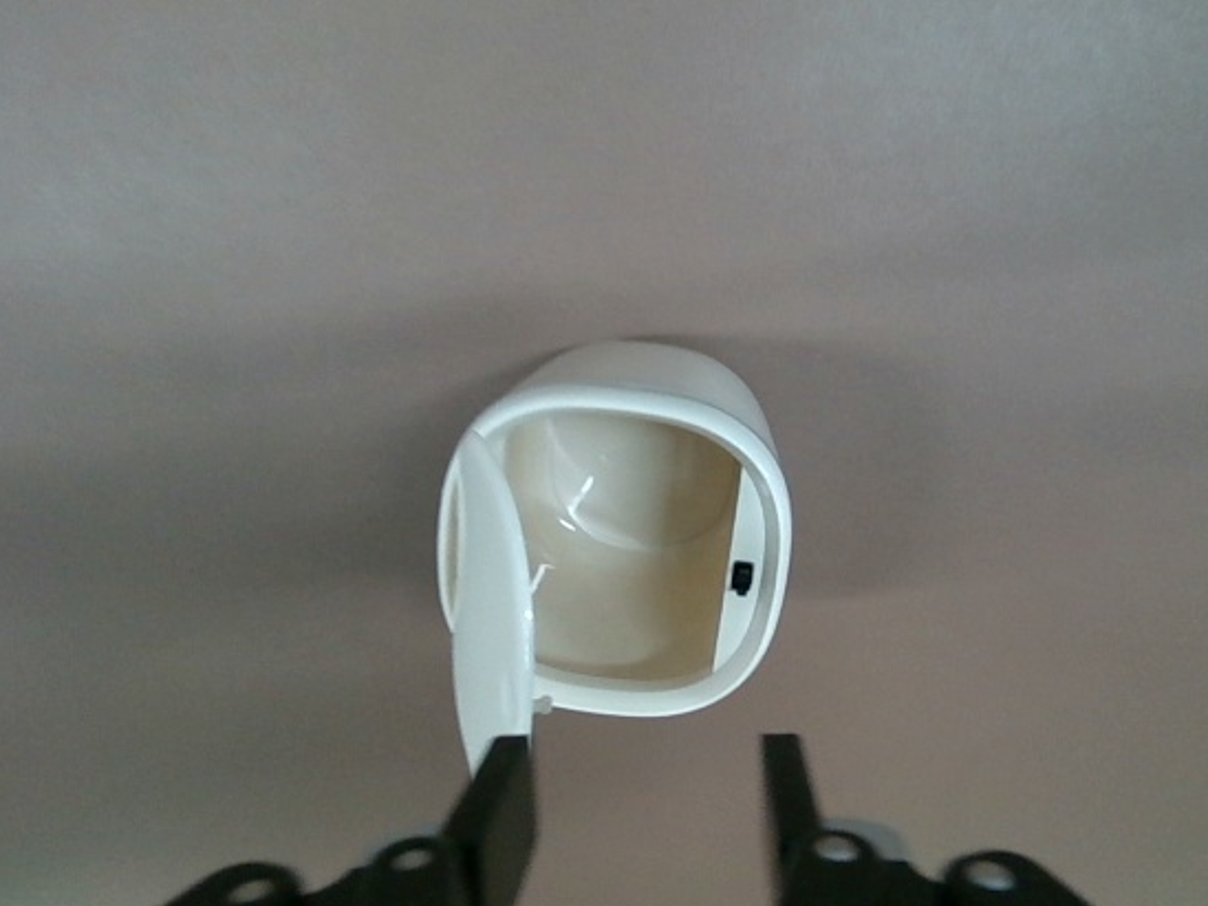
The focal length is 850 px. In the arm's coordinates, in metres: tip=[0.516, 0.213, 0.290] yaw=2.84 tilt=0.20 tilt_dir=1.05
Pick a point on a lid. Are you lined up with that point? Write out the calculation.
Lid: pixel (483, 572)
Spot straight below the gripper: (713, 383)
Error right in the image ≈ -0.079 m
Error up in the image ≈ -0.036 m
Image right, in the arm's axes = (cos(yaw), sin(yaw)) = (cos(2.84), sin(2.84)) = (-0.955, 0.297)
Image up, in the arm's axes = (-sin(yaw), cos(yaw)) = (-0.297, -0.955)
Move = error right × image right + error up × image up = -0.079 × (-0.955, 0.297) + (-0.036) × (-0.297, -0.955) = (0.086, 0.011) m
New position = tip + move = (0.516, 0.213) + (0.086, 0.011) = (0.602, 0.224) m
Distance to move = √(0.086² + 0.011²) = 0.087 m
Lined up (within 0.02 m)? 0.087 ≥ 0.02, so no
